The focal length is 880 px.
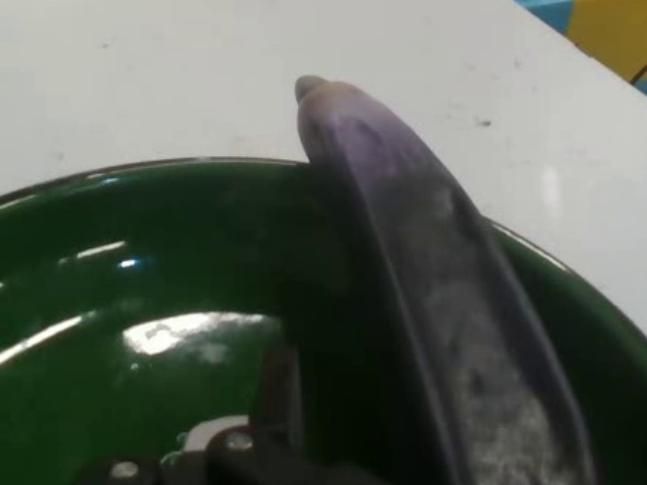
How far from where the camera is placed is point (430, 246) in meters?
0.22

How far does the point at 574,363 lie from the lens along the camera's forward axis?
0.786ft

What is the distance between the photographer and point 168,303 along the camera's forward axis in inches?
10.04

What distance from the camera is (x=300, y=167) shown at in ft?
0.88

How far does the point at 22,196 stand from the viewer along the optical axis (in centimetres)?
24.3

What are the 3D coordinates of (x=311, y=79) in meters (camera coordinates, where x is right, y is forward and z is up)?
(-0.004, 0.290, 0.054)

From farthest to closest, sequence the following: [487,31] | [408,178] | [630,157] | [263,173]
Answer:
[487,31], [630,157], [263,173], [408,178]

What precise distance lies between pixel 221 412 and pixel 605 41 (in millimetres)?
1023

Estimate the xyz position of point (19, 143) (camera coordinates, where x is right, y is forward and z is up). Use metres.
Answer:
(-0.112, 0.327, 0.036)

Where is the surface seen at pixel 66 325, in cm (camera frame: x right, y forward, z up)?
(-7.0, 24.4, -2.3)

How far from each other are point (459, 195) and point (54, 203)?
0.365ft

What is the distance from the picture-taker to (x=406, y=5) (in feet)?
1.48

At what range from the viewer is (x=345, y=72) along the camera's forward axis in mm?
392

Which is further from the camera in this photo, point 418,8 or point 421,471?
point 418,8

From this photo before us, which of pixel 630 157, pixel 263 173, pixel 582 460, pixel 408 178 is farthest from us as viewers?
pixel 630 157

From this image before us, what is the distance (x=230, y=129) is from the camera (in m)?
0.35

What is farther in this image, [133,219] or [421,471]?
[133,219]

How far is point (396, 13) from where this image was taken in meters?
0.44

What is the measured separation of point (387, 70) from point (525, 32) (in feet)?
0.29

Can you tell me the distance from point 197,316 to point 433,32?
23.3 centimetres

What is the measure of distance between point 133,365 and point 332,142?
8.3cm

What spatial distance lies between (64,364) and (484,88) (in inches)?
9.20

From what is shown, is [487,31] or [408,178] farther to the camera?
[487,31]
